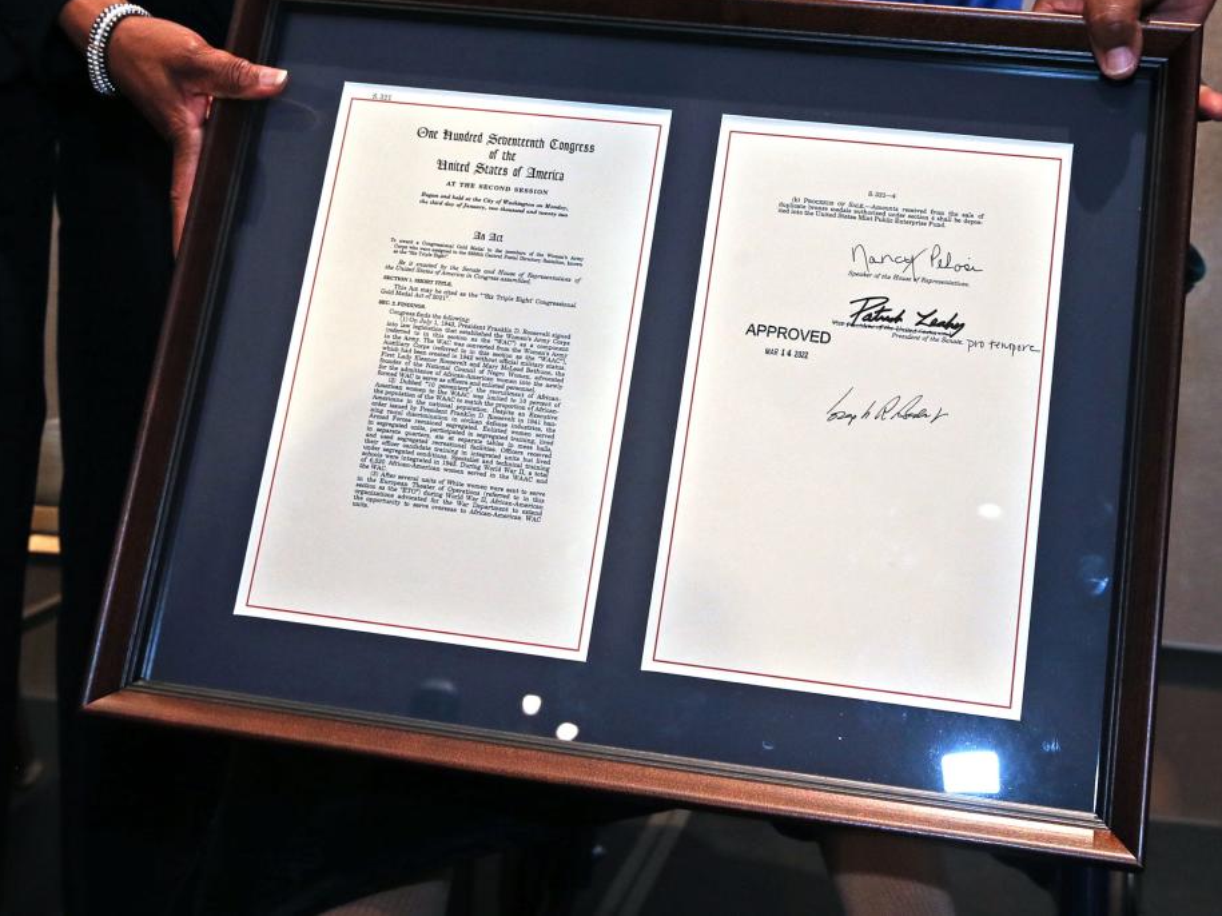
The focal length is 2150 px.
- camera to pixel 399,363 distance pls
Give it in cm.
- Pixel 399,363 sits about 130.8 cm away.
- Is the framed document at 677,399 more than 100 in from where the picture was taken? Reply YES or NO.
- NO
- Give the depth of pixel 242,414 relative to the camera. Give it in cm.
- The camera is 131.9 cm from pixel 242,414.
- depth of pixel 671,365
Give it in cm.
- Somewhere near 128.0 cm.
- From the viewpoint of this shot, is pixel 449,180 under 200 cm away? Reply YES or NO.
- YES
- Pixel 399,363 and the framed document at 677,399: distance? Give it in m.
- Just about 0.175 m.
